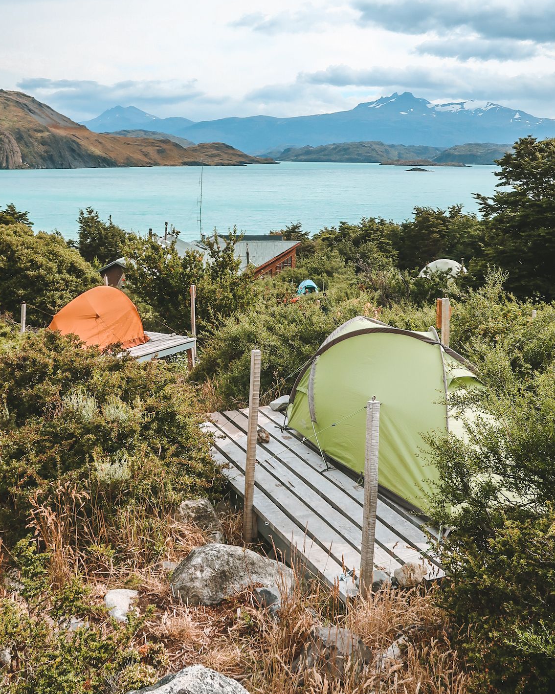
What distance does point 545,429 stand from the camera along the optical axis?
2935mm

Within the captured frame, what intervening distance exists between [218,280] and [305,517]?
11.8 m

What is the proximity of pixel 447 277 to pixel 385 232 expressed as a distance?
78.2ft

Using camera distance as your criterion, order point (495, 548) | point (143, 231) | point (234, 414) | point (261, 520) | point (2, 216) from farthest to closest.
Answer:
point (143, 231) → point (2, 216) → point (234, 414) → point (261, 520) → point (495, 548)

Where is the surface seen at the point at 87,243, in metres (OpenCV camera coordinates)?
(-12.72, -6.94, 35.46)

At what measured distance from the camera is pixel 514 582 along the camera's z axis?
98.4 inches

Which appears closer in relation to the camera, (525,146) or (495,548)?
(495,548)

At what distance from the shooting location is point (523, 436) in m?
3.02

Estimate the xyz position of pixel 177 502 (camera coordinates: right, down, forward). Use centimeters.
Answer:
(-89, 137, 474)

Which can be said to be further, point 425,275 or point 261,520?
point 425,275

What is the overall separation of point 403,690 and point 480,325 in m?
6.16

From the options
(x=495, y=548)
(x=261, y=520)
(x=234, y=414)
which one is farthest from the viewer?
(x=234, y=414)

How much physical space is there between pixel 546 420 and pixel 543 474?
0.29 metres

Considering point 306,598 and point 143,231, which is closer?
point 306,598

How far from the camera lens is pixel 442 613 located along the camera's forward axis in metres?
3.13

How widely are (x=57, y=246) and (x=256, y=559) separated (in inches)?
714

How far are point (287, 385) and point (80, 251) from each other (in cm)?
3054

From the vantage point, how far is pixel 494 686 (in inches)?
92.5

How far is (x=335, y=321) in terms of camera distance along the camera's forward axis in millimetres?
9681

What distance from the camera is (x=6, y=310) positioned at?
18070mm

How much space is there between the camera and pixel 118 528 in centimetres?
434

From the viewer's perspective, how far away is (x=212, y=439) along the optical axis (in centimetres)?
620

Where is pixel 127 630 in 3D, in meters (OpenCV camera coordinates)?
(-0.77, 1.46, 2.76)
